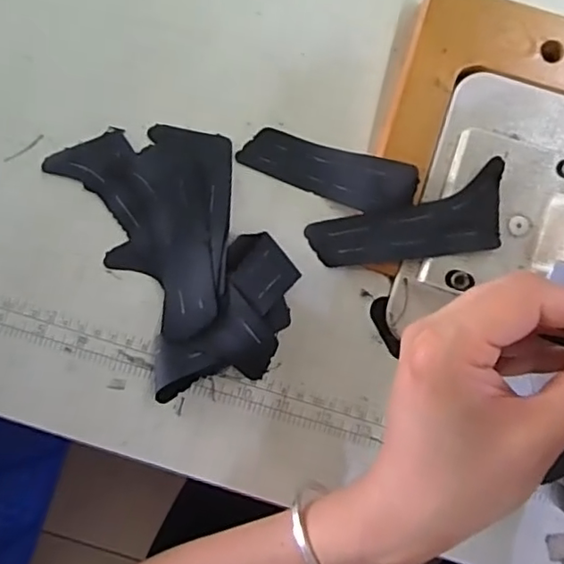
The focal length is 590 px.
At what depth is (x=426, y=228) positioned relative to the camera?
36.0 centimetres

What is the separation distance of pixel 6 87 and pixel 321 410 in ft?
0.95

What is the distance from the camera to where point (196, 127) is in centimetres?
38.2

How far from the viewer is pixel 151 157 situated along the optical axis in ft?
1.24

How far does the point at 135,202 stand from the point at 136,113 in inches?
2.39

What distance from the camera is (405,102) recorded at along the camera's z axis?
1.209 feet

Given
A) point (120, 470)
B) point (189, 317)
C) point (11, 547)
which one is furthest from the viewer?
point (120, 470)

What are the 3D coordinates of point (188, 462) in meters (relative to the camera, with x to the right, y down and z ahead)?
(-0.055, 0.107, 0.346)

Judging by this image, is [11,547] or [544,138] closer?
[544,138]

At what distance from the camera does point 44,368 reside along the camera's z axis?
35.1 centimetres

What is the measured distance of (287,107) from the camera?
15.23 inches

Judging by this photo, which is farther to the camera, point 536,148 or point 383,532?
point 536,148

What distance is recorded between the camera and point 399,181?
1.206ft

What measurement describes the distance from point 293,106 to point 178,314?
0.16 m

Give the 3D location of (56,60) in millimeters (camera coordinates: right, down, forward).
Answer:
(-150, -147, 389)

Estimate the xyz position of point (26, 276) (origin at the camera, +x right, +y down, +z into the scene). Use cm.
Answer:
(-15.9, -0.4, 36.4)

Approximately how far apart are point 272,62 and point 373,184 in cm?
10.9

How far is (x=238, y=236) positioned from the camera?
0.36 meters

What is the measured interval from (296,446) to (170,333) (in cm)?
10.2

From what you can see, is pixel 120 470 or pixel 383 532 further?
pixel 120 470

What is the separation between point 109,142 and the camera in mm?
378

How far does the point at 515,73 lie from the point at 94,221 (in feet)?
0.93

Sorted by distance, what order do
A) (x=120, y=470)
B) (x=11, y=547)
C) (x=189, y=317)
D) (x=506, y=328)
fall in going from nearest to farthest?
1. (x=506, y=328)
2. (x=189, y=317)
3. (x=11, y=547)
4. (x=120, y=470)
